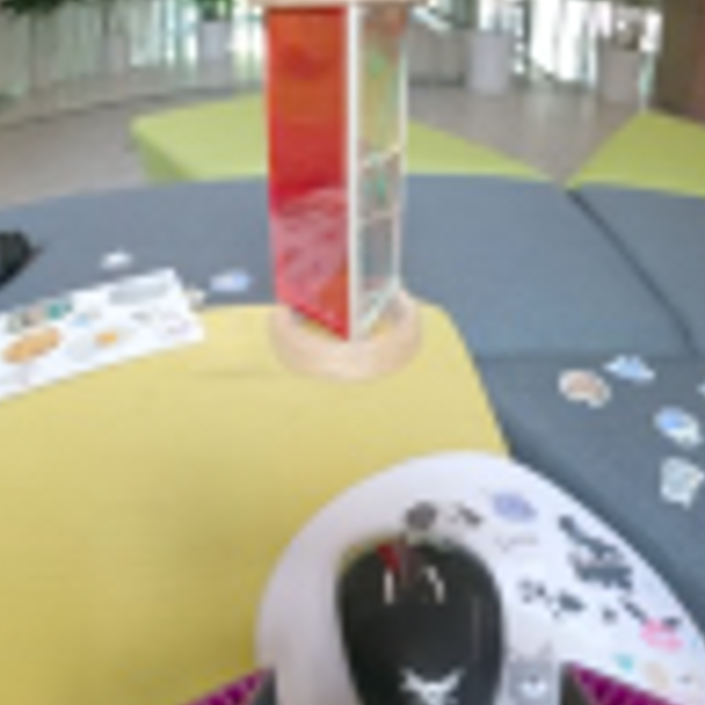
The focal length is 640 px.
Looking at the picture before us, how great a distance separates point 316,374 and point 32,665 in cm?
24.7

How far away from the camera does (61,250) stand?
733 mm

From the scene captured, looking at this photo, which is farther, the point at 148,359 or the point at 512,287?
the point at 512,287

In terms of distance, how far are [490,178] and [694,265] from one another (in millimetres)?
343

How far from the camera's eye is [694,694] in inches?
8.93

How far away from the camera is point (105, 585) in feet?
0.89

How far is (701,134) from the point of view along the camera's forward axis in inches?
54.30

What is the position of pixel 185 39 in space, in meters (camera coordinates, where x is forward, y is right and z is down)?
(5.407, -1.631, -3.013)

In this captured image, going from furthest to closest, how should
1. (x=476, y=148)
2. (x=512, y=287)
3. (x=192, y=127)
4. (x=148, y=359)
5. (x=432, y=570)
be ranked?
(x=192, y=127), (x=476, y=148), (x=512, y=287), (x=148, y=359), (x=432, y=570)

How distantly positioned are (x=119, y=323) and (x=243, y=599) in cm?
28.2

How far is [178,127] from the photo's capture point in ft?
4.19

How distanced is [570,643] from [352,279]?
23.2 centimetres

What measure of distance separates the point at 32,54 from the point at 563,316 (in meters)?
6.66

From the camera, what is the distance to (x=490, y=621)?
0.712 feet

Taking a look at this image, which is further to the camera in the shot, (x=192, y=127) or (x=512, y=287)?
(x=192, y=127)

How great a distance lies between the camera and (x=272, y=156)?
1.258ft

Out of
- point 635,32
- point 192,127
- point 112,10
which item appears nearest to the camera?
point 192,127

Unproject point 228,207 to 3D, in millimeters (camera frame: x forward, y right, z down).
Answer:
(811, -163, -192)

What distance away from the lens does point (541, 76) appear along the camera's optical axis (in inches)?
178.15

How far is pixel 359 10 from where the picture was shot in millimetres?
288

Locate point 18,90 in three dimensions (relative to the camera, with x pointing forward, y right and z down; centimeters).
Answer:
(551.2, -349.5, -280.0)

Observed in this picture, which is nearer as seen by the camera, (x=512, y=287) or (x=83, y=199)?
(x=512, y=287)

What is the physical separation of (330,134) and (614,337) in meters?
0.35
